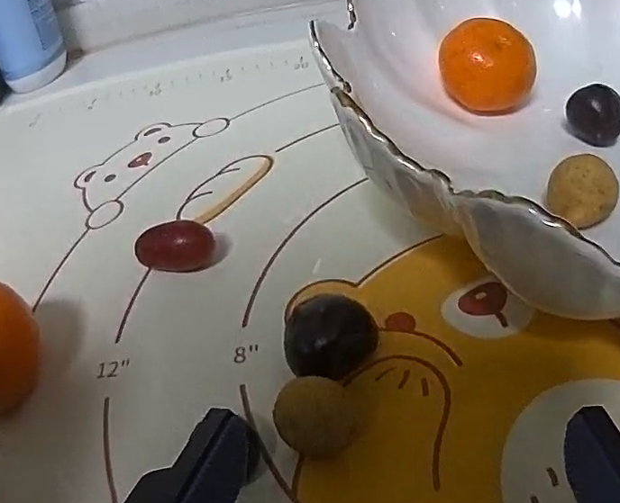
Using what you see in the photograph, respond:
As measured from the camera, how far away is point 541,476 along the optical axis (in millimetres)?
134

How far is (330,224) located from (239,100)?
0.133 metres

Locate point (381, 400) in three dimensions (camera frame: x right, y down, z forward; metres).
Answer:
(0.021, 0.045, 0.163)

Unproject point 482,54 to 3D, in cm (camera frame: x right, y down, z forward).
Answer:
(7.5, -9.0, 23.1)

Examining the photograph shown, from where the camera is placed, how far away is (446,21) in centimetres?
26.9

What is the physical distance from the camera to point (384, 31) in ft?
0.793

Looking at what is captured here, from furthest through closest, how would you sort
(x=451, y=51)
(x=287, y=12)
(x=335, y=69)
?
(x=287, y=12) > (x=451, y=51) > (x=335, y=69)

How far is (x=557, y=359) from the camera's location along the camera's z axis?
16.1cm

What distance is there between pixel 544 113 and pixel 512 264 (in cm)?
15.1

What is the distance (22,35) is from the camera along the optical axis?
379 mm

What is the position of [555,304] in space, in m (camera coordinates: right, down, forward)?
(0.064, 0.014, 0.136)

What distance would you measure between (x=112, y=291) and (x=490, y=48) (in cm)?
19.4

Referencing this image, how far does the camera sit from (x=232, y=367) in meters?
0.181

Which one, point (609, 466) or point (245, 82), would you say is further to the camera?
point (245, 82)

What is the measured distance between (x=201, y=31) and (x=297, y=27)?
8.5 cm

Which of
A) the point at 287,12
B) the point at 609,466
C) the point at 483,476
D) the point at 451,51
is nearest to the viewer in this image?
the point at 609,466

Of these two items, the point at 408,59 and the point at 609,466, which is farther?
the point at 408,59

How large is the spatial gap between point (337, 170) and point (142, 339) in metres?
0.115

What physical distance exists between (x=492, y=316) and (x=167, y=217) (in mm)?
148

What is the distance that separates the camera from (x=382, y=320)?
18.5 centimetres

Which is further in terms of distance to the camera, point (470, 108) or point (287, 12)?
point (287, 12)

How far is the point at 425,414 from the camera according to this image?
0.157m

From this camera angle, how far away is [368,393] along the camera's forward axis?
165 millimetres
